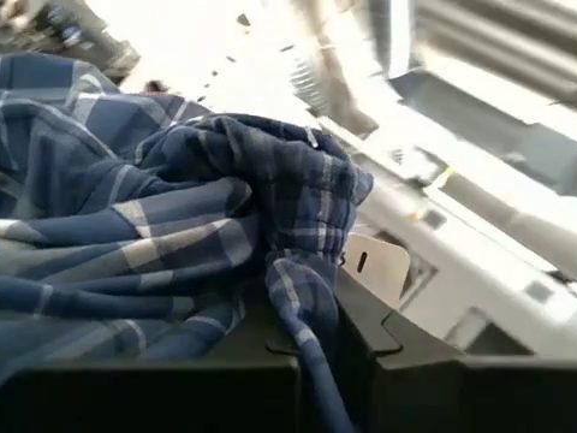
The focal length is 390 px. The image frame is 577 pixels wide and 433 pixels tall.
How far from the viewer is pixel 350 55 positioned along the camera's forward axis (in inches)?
133.87

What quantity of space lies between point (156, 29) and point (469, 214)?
10.785ft

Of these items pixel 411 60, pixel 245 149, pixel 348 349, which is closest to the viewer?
pixel 348 349

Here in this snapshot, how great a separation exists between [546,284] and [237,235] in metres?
4.043

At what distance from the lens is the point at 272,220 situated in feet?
0.333

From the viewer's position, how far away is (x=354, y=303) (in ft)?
0.259

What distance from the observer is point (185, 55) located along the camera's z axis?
3.527 m

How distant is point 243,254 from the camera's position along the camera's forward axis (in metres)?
0.098

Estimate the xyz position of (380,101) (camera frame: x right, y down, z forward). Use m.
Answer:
(0.813, -1.023, 3.522)

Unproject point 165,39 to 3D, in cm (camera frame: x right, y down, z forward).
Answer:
(-110.8, -159.1, 342.8)

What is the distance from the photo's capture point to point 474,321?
354.6cm

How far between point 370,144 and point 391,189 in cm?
48.2

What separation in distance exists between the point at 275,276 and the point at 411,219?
12.654 ft

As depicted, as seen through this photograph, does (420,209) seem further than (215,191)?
Yes

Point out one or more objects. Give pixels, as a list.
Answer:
- plaid shirt (301, 283)

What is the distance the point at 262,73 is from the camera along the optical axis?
3.700m

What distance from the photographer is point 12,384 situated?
0.032 m

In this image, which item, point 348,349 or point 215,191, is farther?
point 215,191
